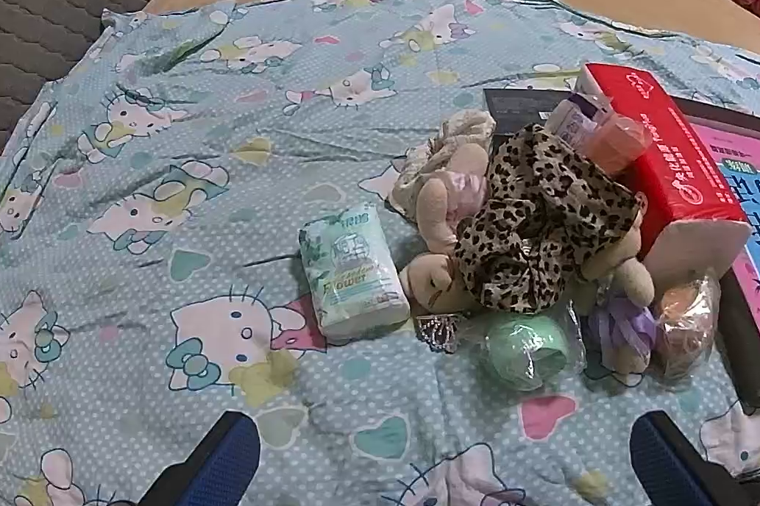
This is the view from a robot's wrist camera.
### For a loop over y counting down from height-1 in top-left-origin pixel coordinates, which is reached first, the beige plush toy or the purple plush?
The purple plush

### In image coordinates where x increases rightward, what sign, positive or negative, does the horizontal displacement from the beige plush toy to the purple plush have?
Positive

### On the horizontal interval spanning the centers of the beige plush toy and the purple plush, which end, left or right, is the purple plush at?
Right

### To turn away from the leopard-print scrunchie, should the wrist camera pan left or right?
Left

